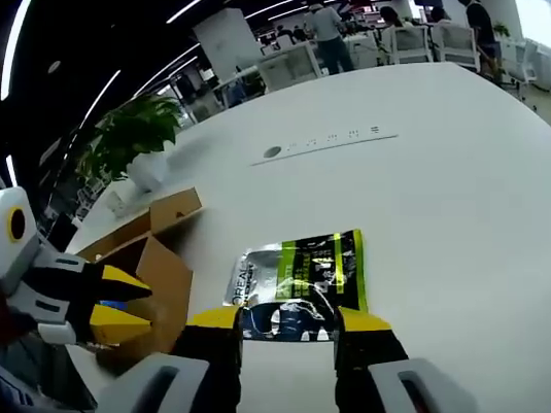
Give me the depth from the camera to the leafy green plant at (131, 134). around 52.2 centimeters
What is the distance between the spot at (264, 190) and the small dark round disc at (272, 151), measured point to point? around 12.6 centimeters
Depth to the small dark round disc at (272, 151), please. around 45.8 centimeters
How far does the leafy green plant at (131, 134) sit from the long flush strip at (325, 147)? around 55.4 centimeters
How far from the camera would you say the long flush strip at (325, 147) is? around 38.5 centimeters
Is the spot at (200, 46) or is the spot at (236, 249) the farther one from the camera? the spot at (200, 46)
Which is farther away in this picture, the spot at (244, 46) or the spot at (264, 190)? the spot at (244, 46)
